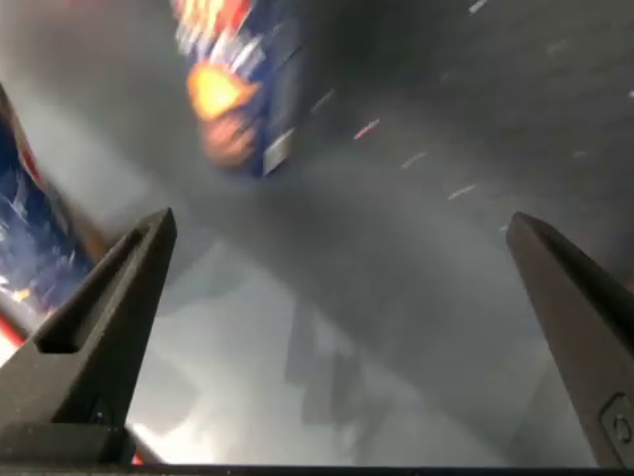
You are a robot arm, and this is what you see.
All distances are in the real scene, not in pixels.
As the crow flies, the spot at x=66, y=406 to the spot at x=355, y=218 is 33.5 centimeters.
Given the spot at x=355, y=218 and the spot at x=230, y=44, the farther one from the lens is the spot at x=355, y=218.
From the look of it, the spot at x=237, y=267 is 35.3 centimeters from the camera.
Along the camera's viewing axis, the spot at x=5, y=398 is 6.7 centimeters out.
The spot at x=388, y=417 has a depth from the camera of 31.2 centimeters.
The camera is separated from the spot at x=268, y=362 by 31.9 centimeters.
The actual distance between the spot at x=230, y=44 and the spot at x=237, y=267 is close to 17.5 centimeters.
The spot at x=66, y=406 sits 6.8 centimeters from the camera.
